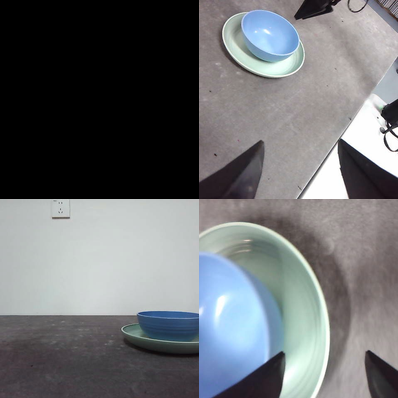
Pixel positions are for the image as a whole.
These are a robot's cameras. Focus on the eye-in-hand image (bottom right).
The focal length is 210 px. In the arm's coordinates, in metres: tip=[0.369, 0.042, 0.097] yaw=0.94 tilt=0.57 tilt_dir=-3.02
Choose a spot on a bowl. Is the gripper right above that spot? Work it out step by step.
Bowl: pixel (214, 332)
Spot straight below the gripper: (355, 343)
Gap right in the picture ≈ -0.160 m
Gap up in the picture ≈ 0.005 m
Picture right, in the arm's axes = (cos(yaw), sin(yaw)) = (cos(0.94), sin(0.94)) = (0.590, 0.808)
Picture up, in the arm's axes = (-sin(yaw), cos(yaw)) = (-0.808, 0.590)
Move = gap right × picture right + gap up × picture up = -0.160 × (0.590, 0.808) + 0.005 × (-0.808, 0.590) = (-0.098, -0.126) m
New position = tip + move = (0.369, 0.042) + (-0.098, -0.126) = (0.271, -0.084) m
Length of the move = √((-0.098)² + (-0.126)²) = 0.160 m
Lined up (within 0.02 m)? 0.160 ≥ 0.02, so no
